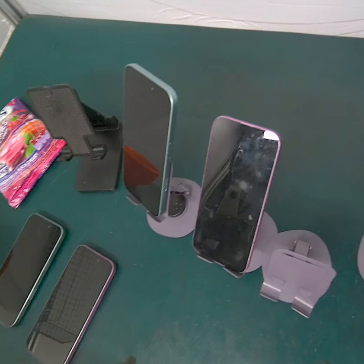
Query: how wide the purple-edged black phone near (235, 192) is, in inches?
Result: The purple-edged black phone near (235, 192) has a width of 2.6 in.
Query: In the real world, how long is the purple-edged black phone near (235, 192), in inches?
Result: Measured along its longest side, the purple-edged black phone near (235, 192) is about 5.7 in.
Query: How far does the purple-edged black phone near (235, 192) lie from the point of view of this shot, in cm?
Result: Along the camera's viewing axis, the purple-edged black phone near (235, 192) is 29.3 cm out.
